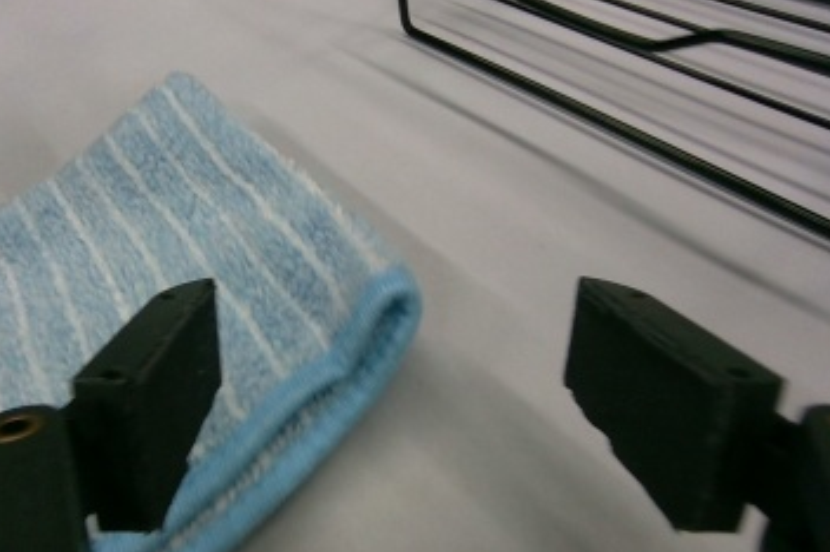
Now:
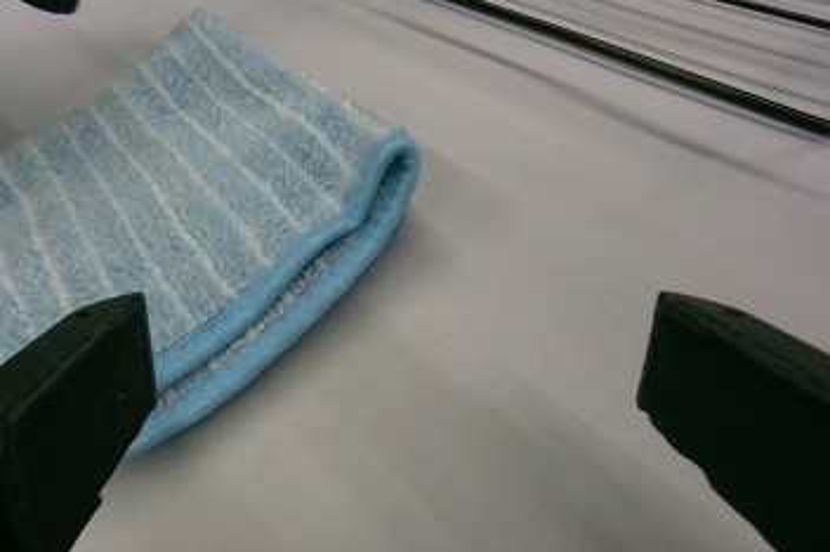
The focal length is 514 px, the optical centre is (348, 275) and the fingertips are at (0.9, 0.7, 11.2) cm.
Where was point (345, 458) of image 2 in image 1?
out of view
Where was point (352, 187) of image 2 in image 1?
[342, 325]
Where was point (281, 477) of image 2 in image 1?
out of view
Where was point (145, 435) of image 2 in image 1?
out of view
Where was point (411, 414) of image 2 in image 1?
out of view
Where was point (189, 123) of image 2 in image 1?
[160, 211]
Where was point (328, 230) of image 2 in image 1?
[313, 380]
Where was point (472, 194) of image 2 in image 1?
[480, 313]
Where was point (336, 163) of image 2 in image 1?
[324, 286]
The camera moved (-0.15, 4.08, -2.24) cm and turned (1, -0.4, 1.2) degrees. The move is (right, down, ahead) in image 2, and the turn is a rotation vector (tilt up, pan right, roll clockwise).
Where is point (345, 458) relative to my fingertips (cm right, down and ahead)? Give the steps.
Match in image 1: out of view, so can't triangulate
Depth ≈ 13.3 cm
Right of the camera = (x - centre x) · depth / focal length = (345 - 348) · 13.3 / 514 = -0.1 cm
Down from the camera = (y - centre y) · depth / focal length = (458 - 275) · 13.3 / 514 = 4.7 cm
From the fingertips = (right, down, depth) - fingertips = (-0.1, 4.7, 13.3) - (0.9, 0.7, 11.2) = (-1.0, 4.0, 2.1) cm
Between the fingers? no
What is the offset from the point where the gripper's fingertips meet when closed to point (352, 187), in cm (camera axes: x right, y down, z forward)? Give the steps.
Match in image 1: (342, 325)
Lens distortion: small
Without the rotation = (342, 325) rotated by (-1, 0.4, -1.2) degrees = (347, 334)
Parallax in y = 334 - 187 = 147 px
Pixels from centre = 334 - 275 = 59 px
Depth = (focal length · move down - pixels from centre · move ahead) / parallax = (514 · 4.08 - 59 · (-2.24)) / 147 = (2097.12 - (-132.16)) / 147 = 2229.28 / 147 = 15.2 cm
Right of the camera = (x - centre x) · depth / focal length = (352 - 348) · 15.2 / 514 = 0.1 cm
Down from the camera = (y - centre y) · depth / focal length = (187 - 275) · 15.2 / 514 = -2.6 cm
From the fingertips = (right, down, depth) - fingertips = (0.1, -2.6, 15.2) - (0.9, 0.7, 11.2) = (-0.8, -3.3, 4.0) cm
Between the fingers? no
